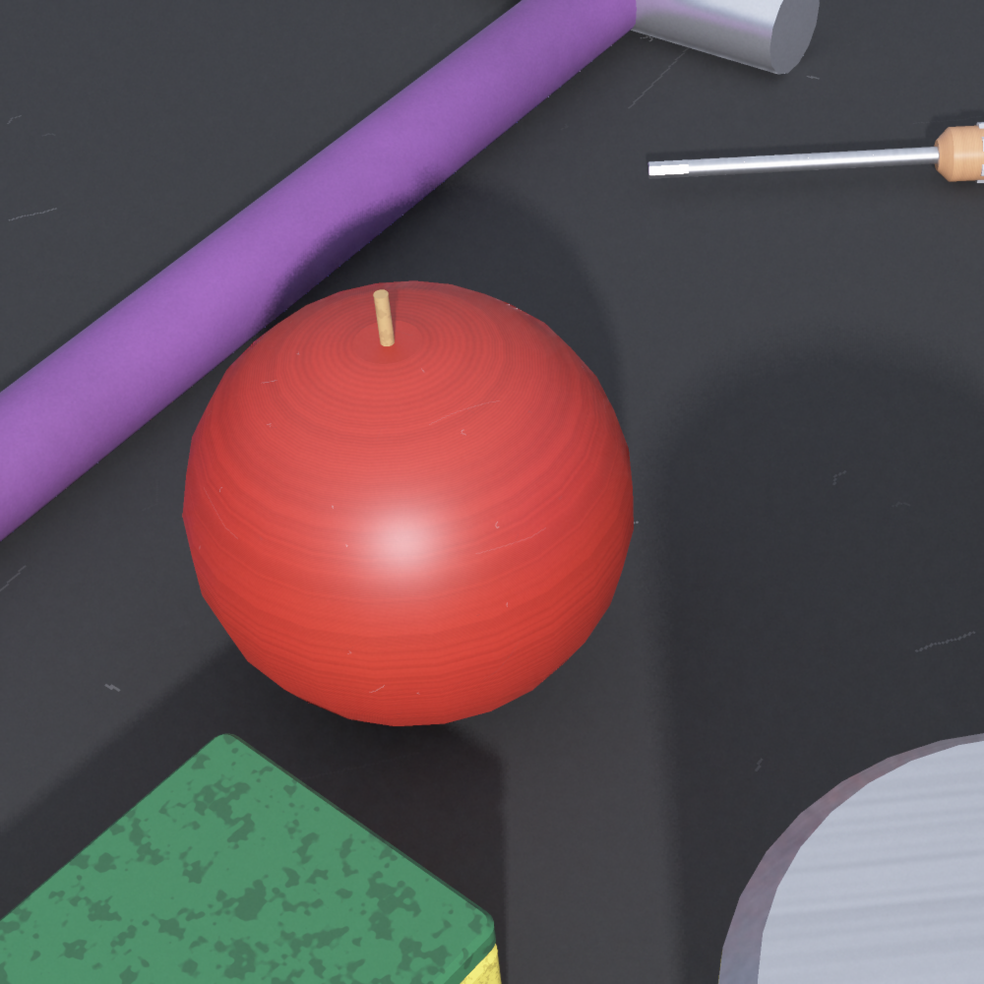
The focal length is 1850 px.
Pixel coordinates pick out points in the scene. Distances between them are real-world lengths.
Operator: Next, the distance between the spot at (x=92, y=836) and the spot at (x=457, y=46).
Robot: 11.0 in
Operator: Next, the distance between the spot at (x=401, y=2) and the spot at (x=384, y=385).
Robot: 10.9 in
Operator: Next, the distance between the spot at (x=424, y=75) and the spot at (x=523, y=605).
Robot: 8.3 in
